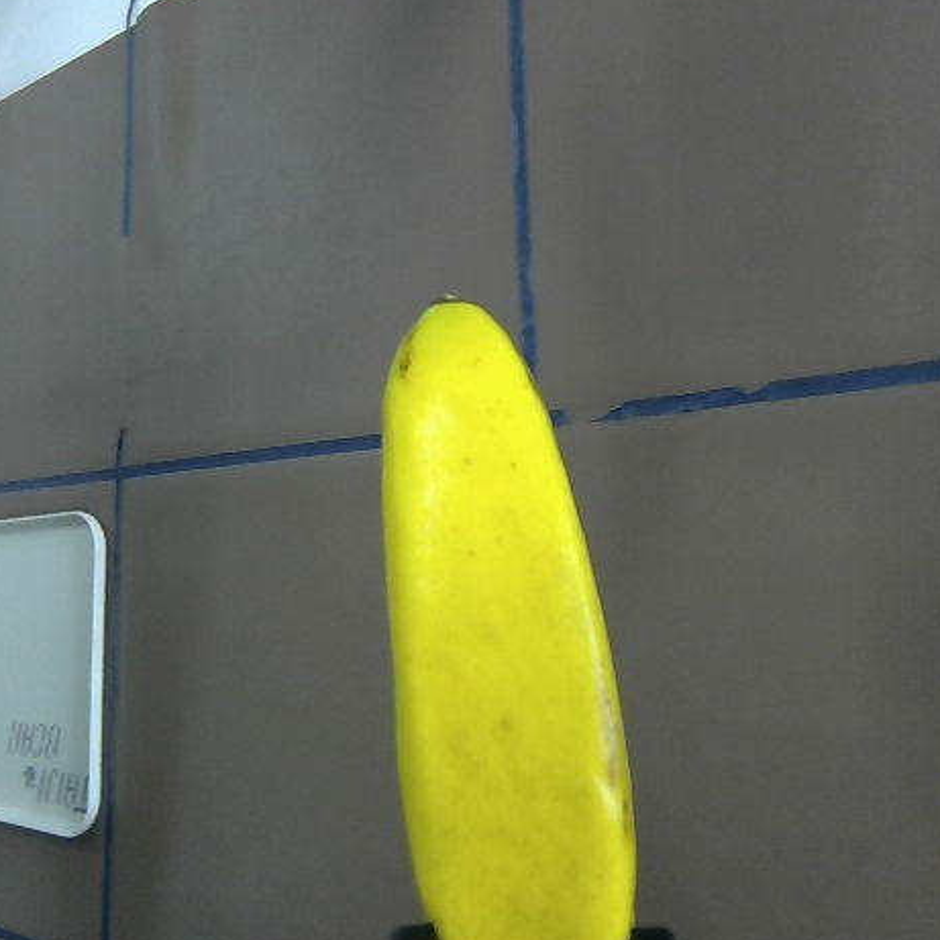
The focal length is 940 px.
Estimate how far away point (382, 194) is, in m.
0.647
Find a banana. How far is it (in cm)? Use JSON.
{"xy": [514, 773], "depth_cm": 14.2}
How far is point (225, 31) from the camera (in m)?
0.762
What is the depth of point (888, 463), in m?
0.443
